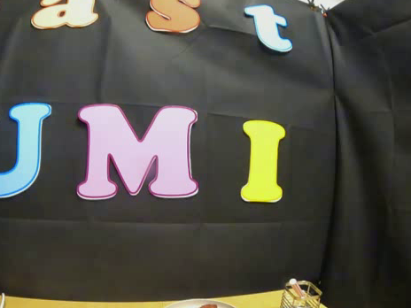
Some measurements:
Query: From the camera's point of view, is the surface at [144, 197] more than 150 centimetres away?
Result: no
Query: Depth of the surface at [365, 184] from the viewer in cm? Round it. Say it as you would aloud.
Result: ninety centimetres
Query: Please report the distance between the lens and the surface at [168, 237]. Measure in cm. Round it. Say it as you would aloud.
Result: seventy-seven centimetres
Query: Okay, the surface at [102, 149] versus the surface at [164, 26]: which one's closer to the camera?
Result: the surface at [102, 149]
